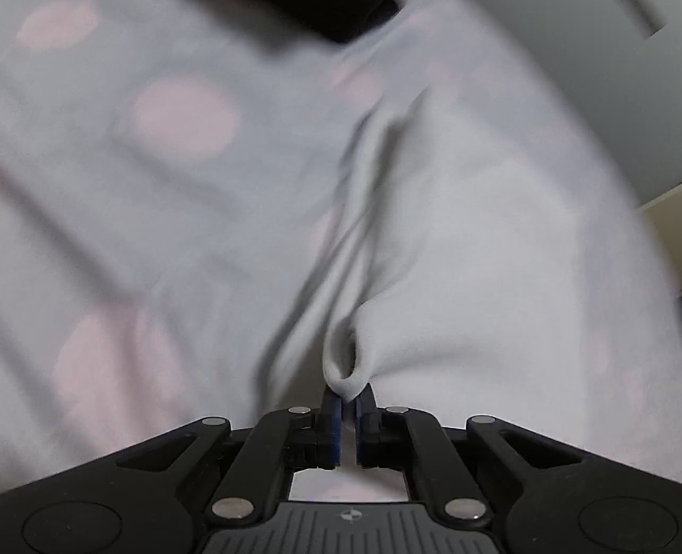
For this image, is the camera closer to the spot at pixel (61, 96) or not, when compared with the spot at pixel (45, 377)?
No.
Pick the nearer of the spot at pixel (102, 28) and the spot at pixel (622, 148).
The spot at pixel (102, 28).
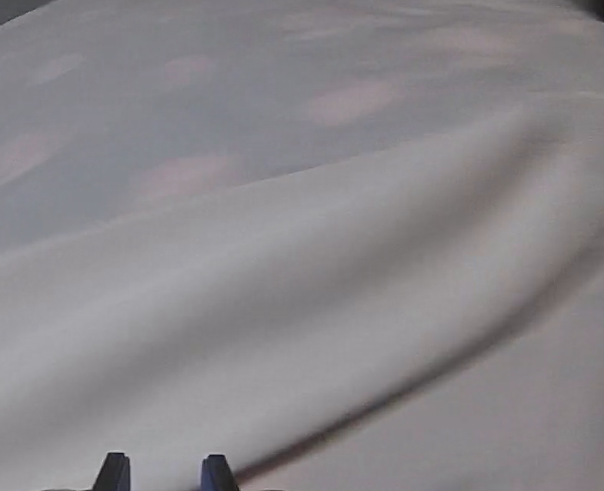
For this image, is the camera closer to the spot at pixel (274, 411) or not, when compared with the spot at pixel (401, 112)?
Yes.
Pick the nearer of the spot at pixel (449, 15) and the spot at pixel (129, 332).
The spot at pixel (129, 332).
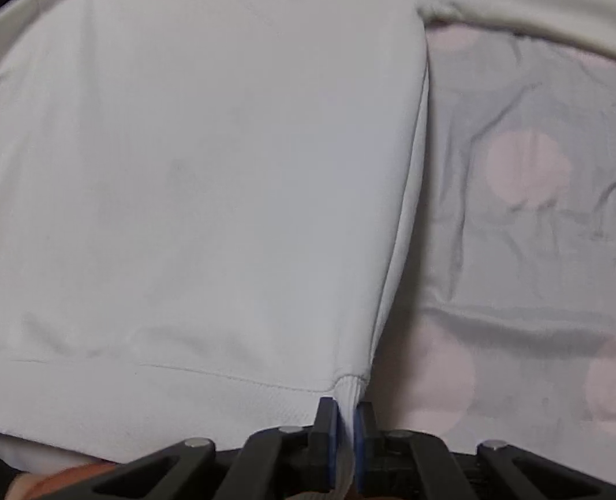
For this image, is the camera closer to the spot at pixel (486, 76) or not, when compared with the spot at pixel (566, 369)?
No.
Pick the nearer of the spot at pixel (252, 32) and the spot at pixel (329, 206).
The spot at pixel (329, 206).
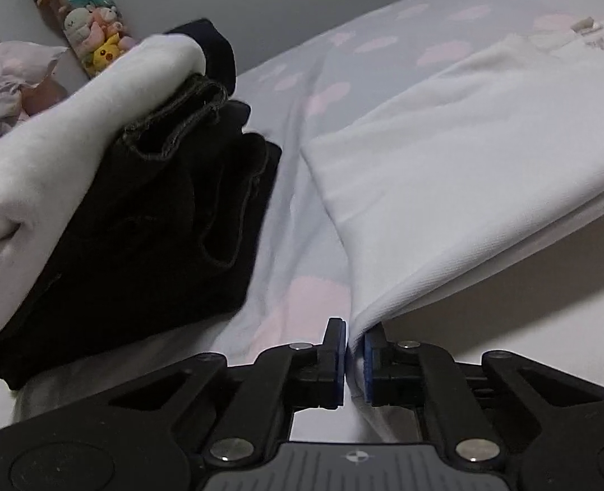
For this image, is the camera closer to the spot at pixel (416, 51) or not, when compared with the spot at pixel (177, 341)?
No.
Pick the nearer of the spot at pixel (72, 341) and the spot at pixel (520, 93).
The spot at pixel (520, 93).
